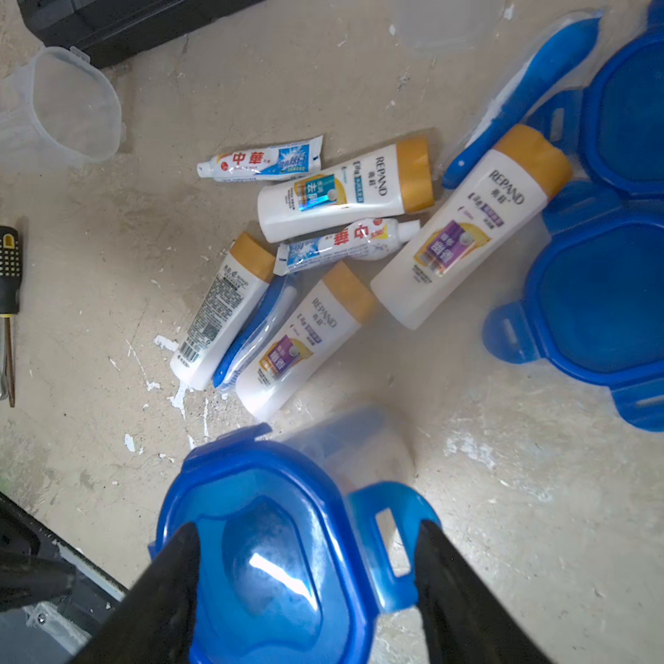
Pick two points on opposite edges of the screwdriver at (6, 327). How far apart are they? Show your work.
Physical span ≈ 19.1 cm
Opposite edges: (4, 226), (9, 406)
Span in pixels = √((9 − 4)² + (406 − 226)²) = 180 px
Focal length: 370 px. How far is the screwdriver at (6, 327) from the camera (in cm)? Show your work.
Depth = focal length × physical span / span in pixels = 370 × 19.1 / 180 = 39.3 cm
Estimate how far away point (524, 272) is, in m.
0.22
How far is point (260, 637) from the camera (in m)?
0.12
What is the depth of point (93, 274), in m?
0.38
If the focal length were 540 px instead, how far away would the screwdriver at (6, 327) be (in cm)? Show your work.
Depth = focal length × physical span / span in pixels = 540 × 19.1 / 180 = 57.3 cm
